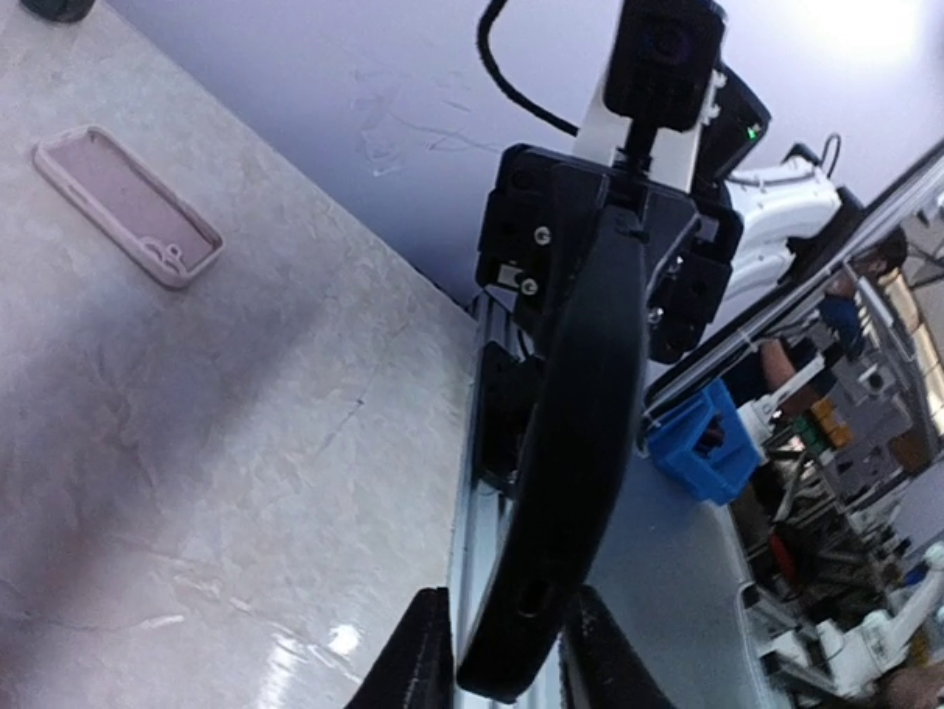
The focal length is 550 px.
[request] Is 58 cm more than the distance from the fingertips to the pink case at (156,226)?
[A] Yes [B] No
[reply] A
